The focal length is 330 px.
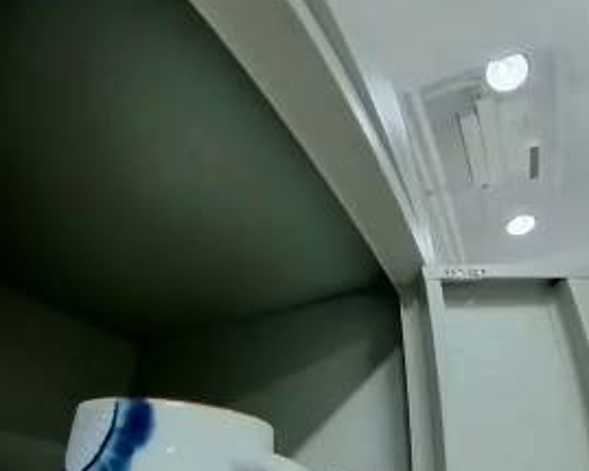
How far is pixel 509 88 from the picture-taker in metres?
3.829

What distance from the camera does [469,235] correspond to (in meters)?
5.591

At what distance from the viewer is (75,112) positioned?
0.143m

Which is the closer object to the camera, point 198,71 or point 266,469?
point 266,469

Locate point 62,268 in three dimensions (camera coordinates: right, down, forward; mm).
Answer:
(-206, 20, 262)

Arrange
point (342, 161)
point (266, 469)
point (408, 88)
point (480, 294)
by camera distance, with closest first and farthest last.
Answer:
point (266, 469)
point (342, 161)
point (480, 294)
point (408, 88)

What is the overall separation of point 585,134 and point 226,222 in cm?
565.8

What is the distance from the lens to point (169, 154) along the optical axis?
16.4cm

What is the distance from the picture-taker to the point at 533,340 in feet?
0.571

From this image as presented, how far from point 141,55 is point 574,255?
7.326 meters

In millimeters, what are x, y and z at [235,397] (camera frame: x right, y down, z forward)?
(-58, 151, 284)

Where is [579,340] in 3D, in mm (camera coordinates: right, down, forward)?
(180, 56, 160)

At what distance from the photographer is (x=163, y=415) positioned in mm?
92

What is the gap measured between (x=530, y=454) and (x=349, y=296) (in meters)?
0.178

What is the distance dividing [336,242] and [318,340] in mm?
101

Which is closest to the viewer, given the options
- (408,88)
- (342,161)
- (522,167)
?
(342,161)

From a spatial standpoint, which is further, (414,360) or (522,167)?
(522,167)

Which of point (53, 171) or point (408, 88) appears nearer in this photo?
point (53, 171)

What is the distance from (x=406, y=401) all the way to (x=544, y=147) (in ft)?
17.956

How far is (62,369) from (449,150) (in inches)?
204.06

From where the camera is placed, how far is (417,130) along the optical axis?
14.175 feet

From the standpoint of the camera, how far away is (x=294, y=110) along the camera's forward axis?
131 millimetres

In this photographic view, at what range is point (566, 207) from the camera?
471.0 centimetres
